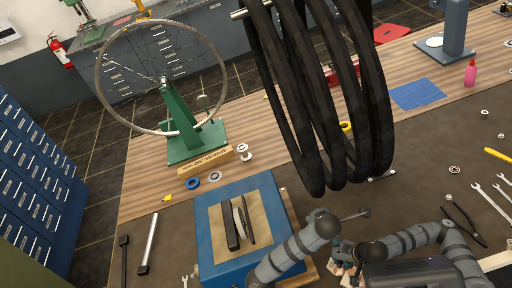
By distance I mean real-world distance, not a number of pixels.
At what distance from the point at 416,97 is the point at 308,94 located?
64.2 cm

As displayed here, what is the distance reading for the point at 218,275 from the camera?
3.512 feet

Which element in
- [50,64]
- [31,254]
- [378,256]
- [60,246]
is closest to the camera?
[378,256]

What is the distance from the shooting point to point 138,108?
14.382 ft

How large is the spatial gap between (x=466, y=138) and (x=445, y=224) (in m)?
0.566

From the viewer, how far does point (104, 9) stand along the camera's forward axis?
14.393ft

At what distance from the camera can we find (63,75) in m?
4.800

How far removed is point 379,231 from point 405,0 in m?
4.158

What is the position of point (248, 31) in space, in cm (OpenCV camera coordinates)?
(-2.8, -41.7, 123.6)

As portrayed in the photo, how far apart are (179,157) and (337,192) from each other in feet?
2.969

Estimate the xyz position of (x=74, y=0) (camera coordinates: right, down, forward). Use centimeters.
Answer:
(-205.7, -162.6, 377.5)

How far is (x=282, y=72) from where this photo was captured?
0.755m

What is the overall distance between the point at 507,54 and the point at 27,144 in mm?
3299

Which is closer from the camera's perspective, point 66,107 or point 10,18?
point 10,18

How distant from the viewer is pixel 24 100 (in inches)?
193.23

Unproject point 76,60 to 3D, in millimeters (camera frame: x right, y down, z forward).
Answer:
(-2173, -1011, 4033)

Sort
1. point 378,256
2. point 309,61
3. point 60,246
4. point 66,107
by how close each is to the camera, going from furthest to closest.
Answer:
point 66,107
point 60,246
point 378,256
point 309,61

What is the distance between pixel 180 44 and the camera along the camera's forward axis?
13.677 feet

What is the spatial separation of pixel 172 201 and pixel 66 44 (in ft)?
13.075

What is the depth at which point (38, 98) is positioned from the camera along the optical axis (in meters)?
4.932

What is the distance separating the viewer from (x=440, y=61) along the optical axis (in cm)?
179.6

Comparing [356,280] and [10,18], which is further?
[10,18]

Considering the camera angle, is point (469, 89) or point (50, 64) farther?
point (50, 64)
